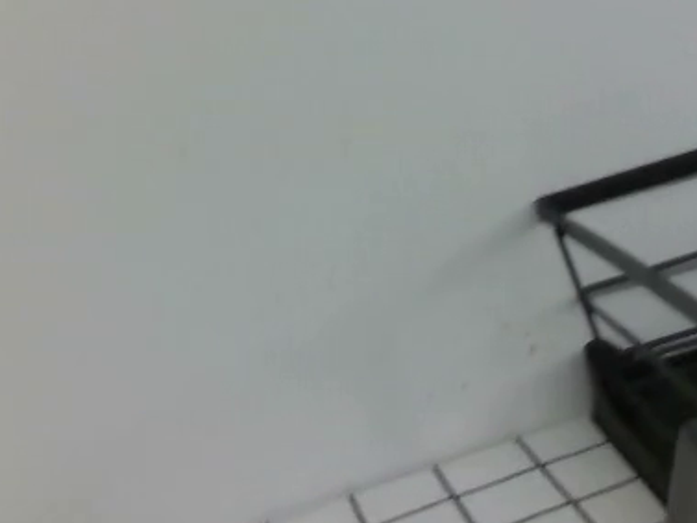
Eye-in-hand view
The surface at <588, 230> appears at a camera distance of 57.2 cm.
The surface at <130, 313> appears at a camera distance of 55.5 cm.
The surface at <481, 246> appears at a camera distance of 59.2 cm.
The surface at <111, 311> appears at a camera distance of 55.2 cm.
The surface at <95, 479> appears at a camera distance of 58.0 cm.
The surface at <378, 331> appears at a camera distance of 59.2 cm.
